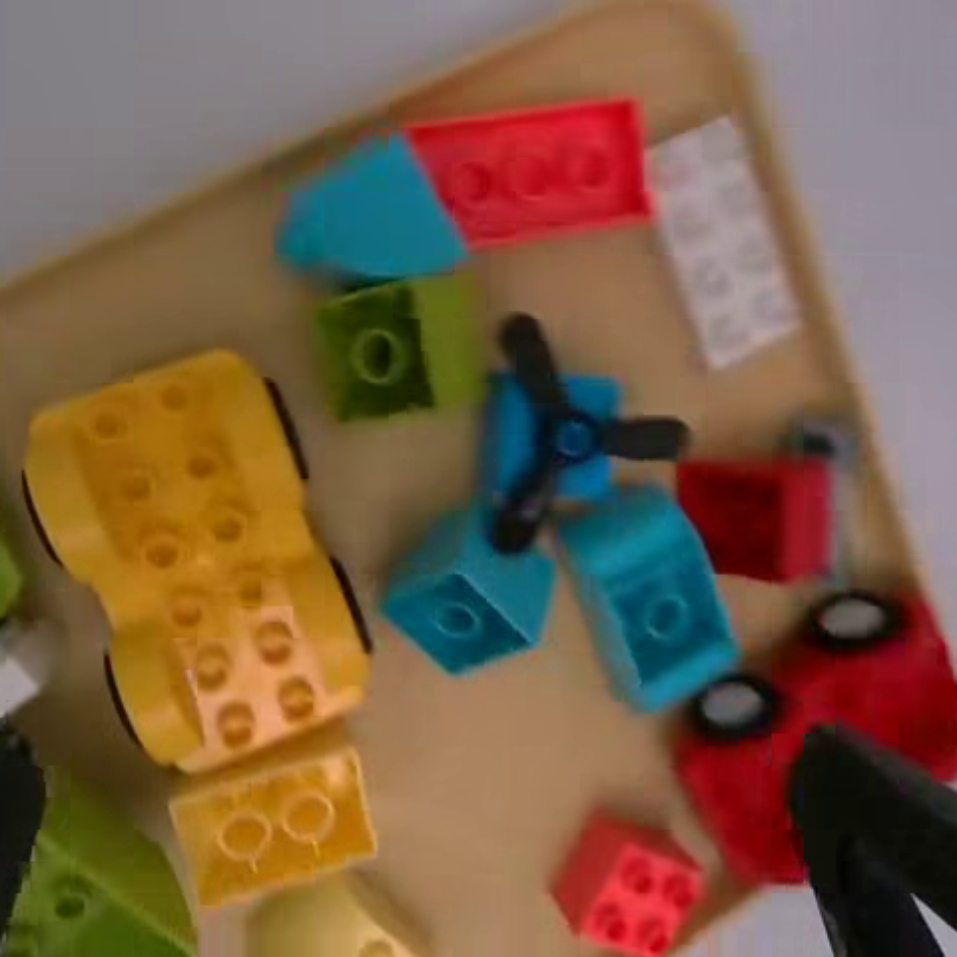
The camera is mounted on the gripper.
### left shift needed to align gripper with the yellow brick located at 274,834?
yep

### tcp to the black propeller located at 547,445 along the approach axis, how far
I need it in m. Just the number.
0.115

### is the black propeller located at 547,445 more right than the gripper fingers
yep

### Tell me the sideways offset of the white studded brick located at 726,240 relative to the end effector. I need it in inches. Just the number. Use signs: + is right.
+3.6

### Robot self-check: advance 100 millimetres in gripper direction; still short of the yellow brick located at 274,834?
nope

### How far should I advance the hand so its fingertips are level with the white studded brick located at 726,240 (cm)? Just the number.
16.2

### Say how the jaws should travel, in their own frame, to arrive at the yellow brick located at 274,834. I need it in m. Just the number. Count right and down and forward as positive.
-0.034, +0.096, +0.070

